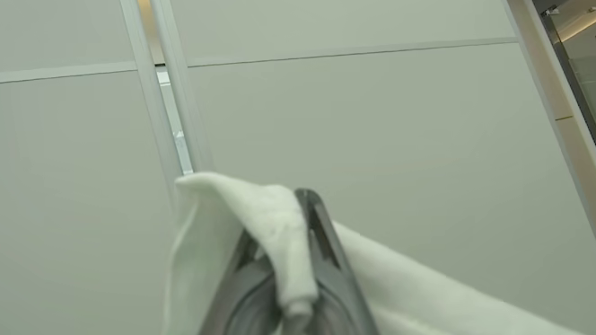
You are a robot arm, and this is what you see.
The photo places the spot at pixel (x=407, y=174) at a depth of 95.7 centimetres.
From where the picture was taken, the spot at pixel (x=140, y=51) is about 76.6 centimetres away.
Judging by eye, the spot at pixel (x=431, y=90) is 106.2 centimetres from the camera.
